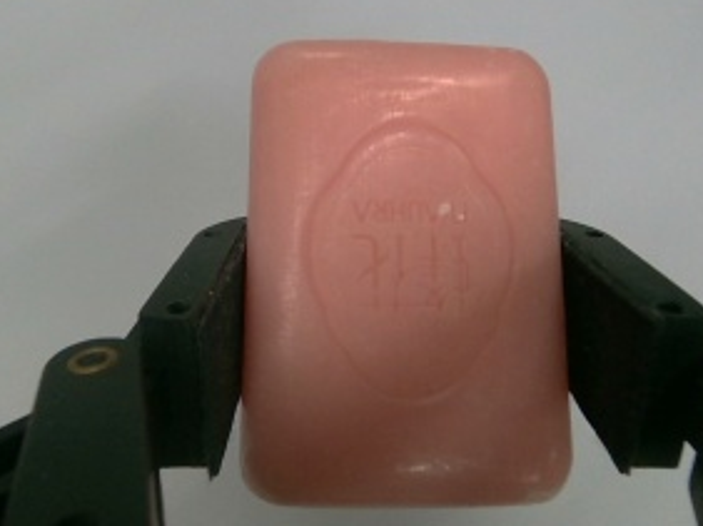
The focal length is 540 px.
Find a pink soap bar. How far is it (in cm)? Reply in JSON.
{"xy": [407, 412], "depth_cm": 8.0}
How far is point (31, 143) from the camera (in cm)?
16.7
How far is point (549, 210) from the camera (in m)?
0.086
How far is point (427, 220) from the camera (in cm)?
8.3
